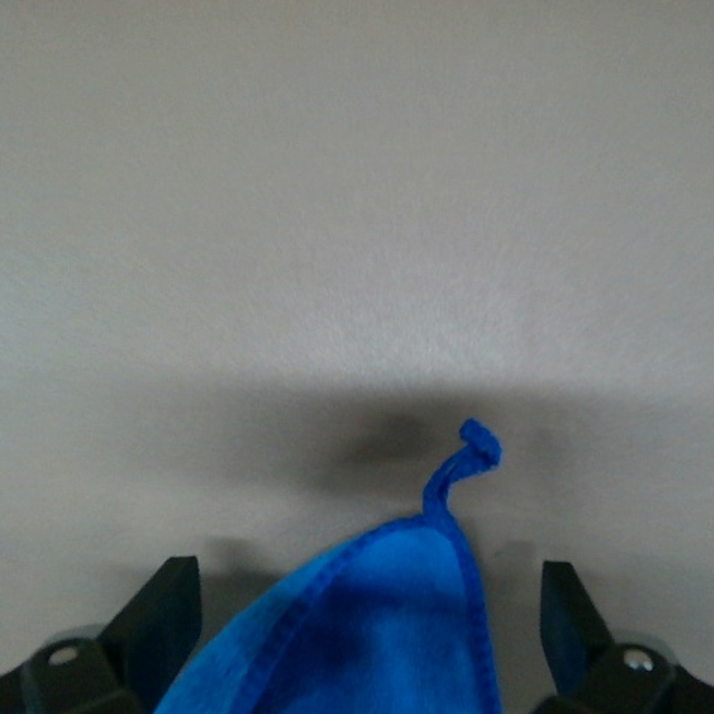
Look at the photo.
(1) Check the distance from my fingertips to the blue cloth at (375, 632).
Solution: 15 millimeters.
